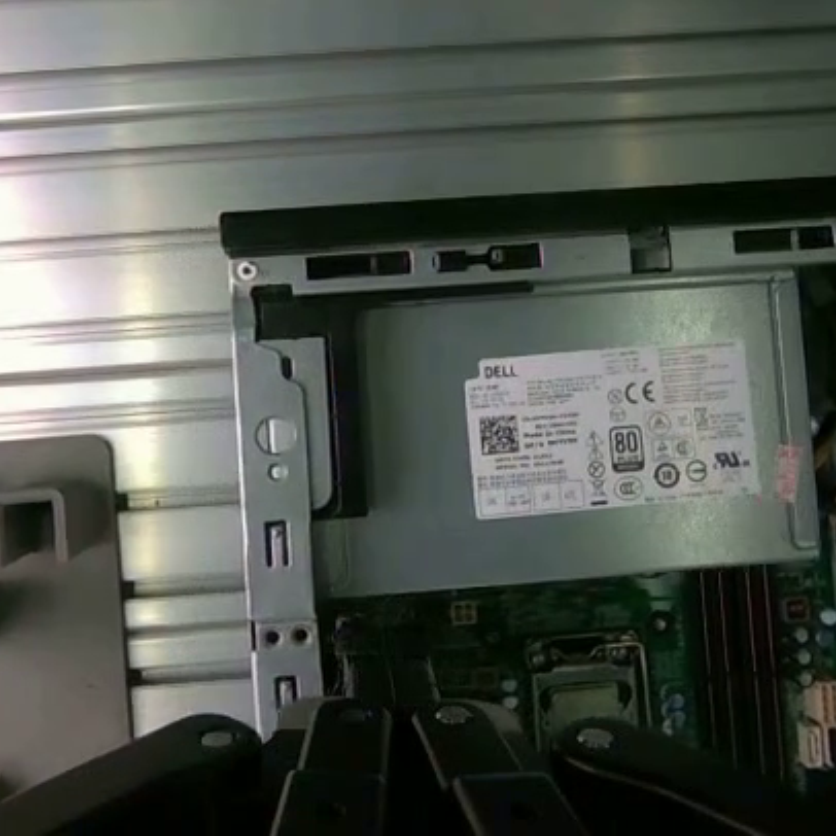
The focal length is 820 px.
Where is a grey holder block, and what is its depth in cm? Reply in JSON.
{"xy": [48, 517], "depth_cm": 35.1}
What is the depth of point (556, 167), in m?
0.38
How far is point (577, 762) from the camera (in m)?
0.10
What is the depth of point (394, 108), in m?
0.38
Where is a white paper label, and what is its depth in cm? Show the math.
Position in the image: (598, 429)
Edge pixels: (471, 440), (749, 415)
Size in the image = sqrt((749 - 471)^2 + (440 - 415)^2) = 279 px
Real size: about 7.6 cm
Distance = focal length * real size / size in the image = 820 * 7.6 / 279 = 22.3 cm
